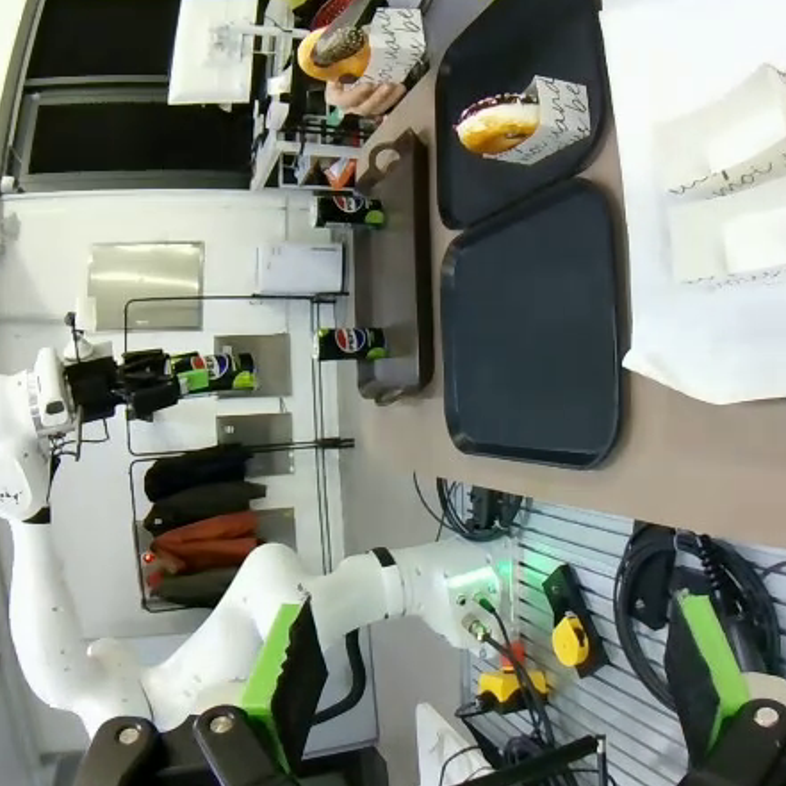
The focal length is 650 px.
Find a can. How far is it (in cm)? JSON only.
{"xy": [344, 343], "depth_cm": 99.1}
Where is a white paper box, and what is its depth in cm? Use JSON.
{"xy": [765, 132], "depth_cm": 32.7}
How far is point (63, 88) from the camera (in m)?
3.270
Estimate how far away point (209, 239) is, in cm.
405.9
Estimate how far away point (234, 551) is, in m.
4.649
